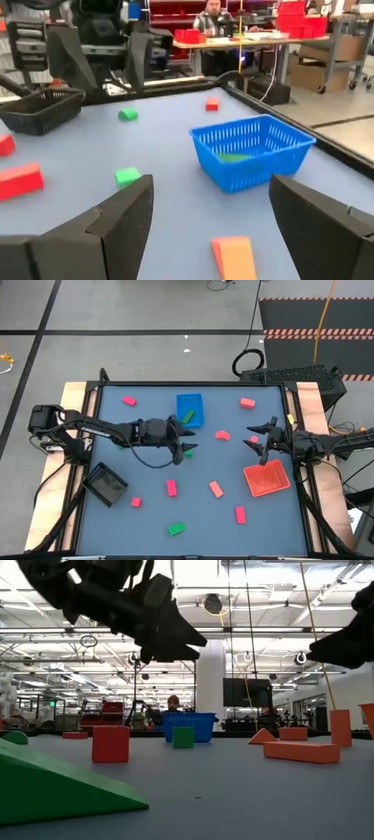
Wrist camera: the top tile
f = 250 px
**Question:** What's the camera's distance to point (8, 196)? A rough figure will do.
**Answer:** 335 mm

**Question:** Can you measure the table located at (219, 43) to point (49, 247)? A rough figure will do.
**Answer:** 2595 mm

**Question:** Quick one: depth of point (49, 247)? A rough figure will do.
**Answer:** 39 mm

